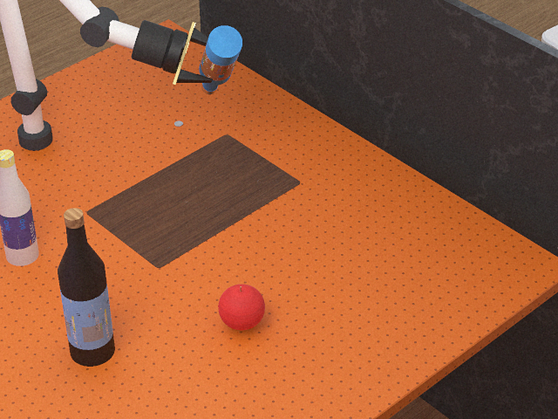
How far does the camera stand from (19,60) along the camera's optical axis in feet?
8.61

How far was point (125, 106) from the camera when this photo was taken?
112.65 inches

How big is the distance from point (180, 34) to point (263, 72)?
0.67 metres

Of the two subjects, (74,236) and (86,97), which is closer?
(74,236)

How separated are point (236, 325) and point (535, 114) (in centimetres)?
68.5

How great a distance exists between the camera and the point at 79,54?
4.38 metres

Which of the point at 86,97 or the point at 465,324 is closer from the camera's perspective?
the point at 465,324

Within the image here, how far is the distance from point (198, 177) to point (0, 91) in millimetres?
1730

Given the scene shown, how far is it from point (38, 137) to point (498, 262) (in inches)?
37.10

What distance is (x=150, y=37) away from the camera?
244.0 centimetres

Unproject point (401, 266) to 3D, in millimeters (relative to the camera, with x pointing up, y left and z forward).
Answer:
(-103, -221, 2469)

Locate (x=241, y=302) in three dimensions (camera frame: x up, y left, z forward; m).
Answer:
(-0.156, 0.062, 2.302)

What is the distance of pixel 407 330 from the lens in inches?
92.29

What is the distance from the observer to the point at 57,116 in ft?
9.30

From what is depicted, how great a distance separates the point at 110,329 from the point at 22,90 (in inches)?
24.66

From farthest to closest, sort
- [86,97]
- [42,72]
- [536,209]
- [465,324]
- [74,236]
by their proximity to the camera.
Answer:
[42,72]
[86,97]
[536,209]
[465,324]
[74,236]

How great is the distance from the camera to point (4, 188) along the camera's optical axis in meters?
2.38

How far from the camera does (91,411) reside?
2.21 meters

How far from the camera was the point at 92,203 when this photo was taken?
8.582 feet

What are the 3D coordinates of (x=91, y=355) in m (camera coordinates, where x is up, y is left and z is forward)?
(-0.243, 0.311, 2.271)

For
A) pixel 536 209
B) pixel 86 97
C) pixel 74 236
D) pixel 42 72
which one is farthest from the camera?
pixel 42 72

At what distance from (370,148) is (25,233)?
72.0 centimetres
